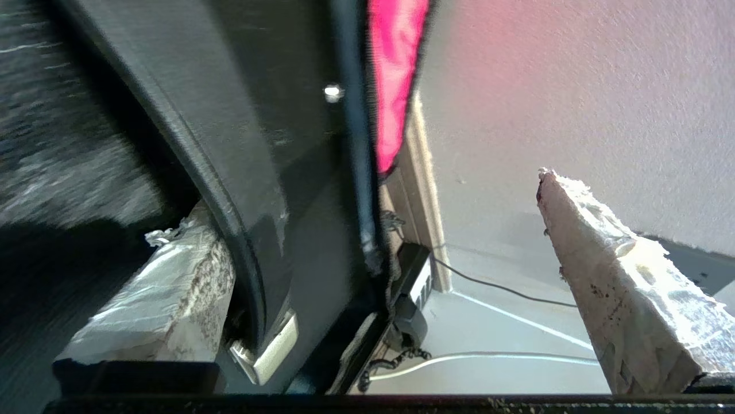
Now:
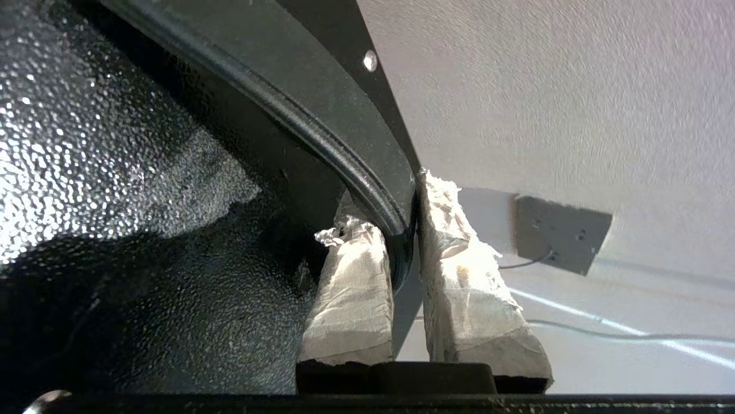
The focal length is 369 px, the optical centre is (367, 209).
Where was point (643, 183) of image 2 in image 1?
out of view
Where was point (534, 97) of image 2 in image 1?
out of view
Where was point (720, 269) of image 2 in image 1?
out of view
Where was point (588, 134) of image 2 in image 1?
out of view
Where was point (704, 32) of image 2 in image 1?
out of view
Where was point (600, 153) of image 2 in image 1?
out of view
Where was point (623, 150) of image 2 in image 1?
out of view
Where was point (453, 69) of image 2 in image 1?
[728, 66]
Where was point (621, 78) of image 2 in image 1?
out of view
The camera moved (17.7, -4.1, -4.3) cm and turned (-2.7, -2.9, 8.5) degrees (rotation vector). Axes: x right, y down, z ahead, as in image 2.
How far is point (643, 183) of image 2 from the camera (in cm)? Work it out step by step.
Same point in image 1: out of view, so can't triangulate
Depth: about 30.4 cm
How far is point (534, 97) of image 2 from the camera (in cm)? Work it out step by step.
Same point in image 1: out of view, so can't triangulate
Depth: about 26.6 cm
